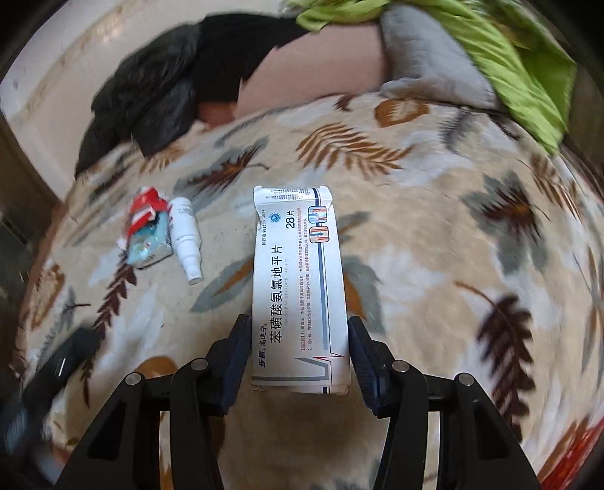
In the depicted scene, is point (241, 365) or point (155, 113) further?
point (155, 113)

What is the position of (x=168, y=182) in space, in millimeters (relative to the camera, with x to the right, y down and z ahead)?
(-206, -122, 311)

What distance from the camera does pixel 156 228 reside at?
0.21 metres

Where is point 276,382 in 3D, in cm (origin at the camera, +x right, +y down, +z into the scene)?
(-1.0, 5.9, 10.1)

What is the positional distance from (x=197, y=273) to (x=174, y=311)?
4.0 centimetres

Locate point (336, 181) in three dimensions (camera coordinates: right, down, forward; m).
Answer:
(0.039, -0.080, 0.225)

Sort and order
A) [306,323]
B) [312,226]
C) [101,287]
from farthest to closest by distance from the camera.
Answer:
[101,287]
[312,226]
[306,323]

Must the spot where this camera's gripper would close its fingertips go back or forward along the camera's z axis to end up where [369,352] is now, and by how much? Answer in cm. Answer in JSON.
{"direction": "back", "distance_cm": 4.4}

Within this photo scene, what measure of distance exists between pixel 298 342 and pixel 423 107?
0.45 m

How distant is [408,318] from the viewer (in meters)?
0.14

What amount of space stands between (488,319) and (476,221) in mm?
96

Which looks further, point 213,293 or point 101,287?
point 101,287

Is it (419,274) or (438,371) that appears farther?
(419,274)

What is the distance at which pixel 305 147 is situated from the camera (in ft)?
0.91

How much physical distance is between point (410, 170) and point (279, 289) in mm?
200

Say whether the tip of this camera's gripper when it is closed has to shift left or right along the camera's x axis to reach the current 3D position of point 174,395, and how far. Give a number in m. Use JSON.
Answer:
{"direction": "left", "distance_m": 0.041}

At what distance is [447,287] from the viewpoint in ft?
0.48

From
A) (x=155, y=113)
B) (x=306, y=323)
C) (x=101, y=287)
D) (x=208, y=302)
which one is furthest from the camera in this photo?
(x=155, y=113)

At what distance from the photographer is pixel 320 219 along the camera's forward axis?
14.1 cm

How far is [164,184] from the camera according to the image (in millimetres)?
311

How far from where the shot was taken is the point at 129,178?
0.36m

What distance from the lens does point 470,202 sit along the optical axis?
0.586 ft

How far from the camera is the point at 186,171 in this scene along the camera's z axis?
319 millimetres

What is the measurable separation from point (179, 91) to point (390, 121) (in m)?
0.43

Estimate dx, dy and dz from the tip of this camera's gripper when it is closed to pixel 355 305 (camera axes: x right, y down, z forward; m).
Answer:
(0.039, -0.005, 0.026)

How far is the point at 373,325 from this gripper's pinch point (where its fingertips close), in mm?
52

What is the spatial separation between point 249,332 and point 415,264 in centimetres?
12.9
